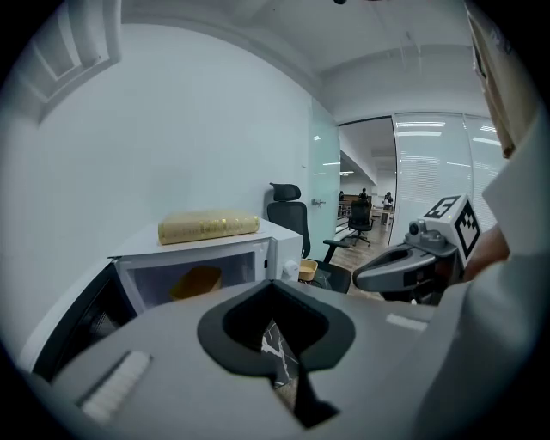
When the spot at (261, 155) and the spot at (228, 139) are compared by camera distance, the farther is the spot at (261, 155).
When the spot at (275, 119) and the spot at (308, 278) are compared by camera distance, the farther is the spot at (275, 119).
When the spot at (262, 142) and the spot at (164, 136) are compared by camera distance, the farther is the spot at (262, 142).
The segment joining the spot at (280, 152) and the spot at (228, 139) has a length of fifty-two centimetres.
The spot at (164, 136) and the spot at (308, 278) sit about one hundred five centimetres from each other.
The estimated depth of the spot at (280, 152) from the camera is one hundred fifteen centimetres.
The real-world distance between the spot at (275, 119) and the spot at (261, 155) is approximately forty-three centimetres.
